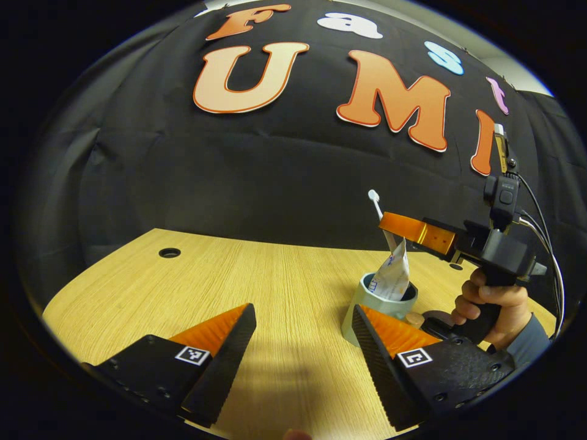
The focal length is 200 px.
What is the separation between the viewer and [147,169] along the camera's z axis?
1.689 ft

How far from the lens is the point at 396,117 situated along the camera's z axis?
476mm

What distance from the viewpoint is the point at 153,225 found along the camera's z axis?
23.25 inches

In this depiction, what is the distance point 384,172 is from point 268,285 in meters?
0.50

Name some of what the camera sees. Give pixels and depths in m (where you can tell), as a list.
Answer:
- wooden desktop (254, 287): 0.385 m
- pale cup (375, 300): 0.211 m
- white toothpaste tube (393, 278)
- white toothbrush (375, 199)

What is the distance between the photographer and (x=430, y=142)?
500 millimetres

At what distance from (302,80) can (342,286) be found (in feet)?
2.13

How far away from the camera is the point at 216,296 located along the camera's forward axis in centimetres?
33.6

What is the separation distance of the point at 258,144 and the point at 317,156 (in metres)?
0.17

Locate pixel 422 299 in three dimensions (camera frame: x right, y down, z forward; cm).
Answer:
(31.0, 21.6, 36.1)

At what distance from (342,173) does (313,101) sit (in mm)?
263

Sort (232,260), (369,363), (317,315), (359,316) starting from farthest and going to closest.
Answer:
(232,260) > (317,315) > (359,316) > (369,363)

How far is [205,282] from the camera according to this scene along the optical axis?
1.231 ft

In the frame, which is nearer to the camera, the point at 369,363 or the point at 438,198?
the point at 369,363

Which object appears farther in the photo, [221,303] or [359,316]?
[221,303]

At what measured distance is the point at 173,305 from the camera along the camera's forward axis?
0.27 meters

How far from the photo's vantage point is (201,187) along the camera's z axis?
0.55m

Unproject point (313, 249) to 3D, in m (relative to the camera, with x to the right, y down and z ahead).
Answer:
(0.065, 0.107, 0.611)
